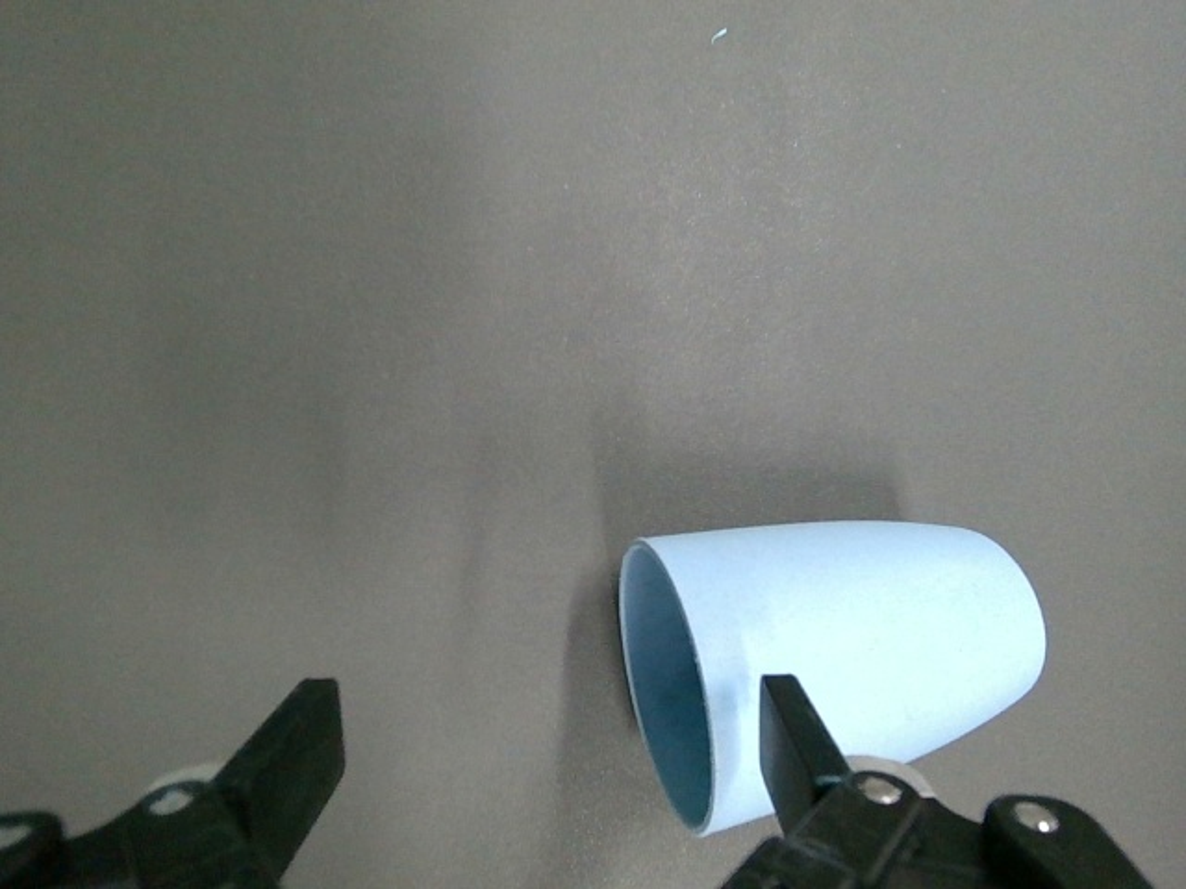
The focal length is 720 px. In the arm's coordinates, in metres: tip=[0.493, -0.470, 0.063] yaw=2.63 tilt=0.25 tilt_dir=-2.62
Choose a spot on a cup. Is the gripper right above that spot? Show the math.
Cup: pixel (871, 630)
Spot straight below the gripper: (540, 671)
Gap right in the picture ≈ 0.079 m
Gap up in the picture ≈ 0.018 m
Picture right, in the arm's axes = (cos(yaw), sin(yaw)) = (cos(2.63), sin(2.63)) = (-0.872, 0.490)
Picture up, in the arm's axes = (-sin(yaw), cos(yaw)) = (-0.490, -0.872)
Move = gap right × picture right + gap up × picture up = 0.079 × (-0.872, 0.490) + 0.018 × (-0.490, -0.872) = (-0.078, 0.023) m
New position = tip + move = (0.493, -0.470) + (-0.078, 0.023) = (0.415, -0.447) m
Distance to move = √((-0.078)² + 0.023²) = 0.081 m
Lined up (within 0.02 m)? 0.081 ≥ 0.02, so no
